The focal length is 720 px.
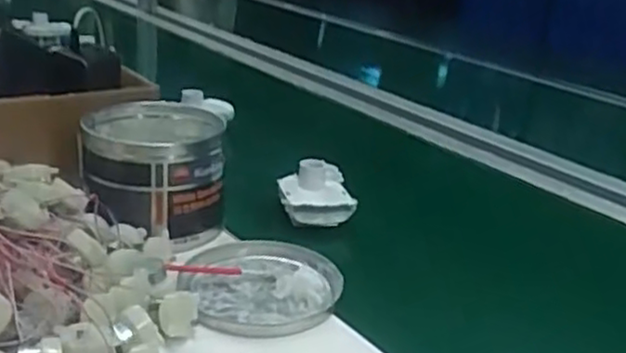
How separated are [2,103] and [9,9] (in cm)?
104.5

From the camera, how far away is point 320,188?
73.8cm

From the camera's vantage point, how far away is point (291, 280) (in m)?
0.581

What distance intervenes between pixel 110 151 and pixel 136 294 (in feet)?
0.463

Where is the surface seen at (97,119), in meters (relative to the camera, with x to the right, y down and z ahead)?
(-0.201, -0.053, 0.674)

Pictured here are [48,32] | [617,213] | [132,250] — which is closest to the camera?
[132,250]

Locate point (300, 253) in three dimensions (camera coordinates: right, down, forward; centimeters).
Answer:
(-1.1, 6.6, 62.3)

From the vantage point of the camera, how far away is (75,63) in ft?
2.353

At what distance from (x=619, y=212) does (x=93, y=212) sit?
1.966ft

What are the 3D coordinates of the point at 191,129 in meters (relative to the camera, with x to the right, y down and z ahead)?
(-0.120, -0.047, 0.717)

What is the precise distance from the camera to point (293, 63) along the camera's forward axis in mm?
1350

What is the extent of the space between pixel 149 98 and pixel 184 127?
4.5 cm

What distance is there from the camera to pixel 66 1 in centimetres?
216.7

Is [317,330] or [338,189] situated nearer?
[317,330]

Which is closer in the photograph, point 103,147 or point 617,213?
point 103,147

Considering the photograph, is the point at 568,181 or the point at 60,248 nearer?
the point at 60,248

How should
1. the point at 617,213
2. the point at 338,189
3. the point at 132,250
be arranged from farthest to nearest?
the point at 617,213
the point at 338,189
the point at 132,250

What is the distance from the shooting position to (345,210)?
0.700 metres

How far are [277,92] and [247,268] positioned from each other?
2.563 ft

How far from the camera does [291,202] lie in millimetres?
699

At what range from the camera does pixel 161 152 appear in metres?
0.595

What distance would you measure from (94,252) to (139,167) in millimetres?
100

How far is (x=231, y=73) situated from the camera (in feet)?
4.426
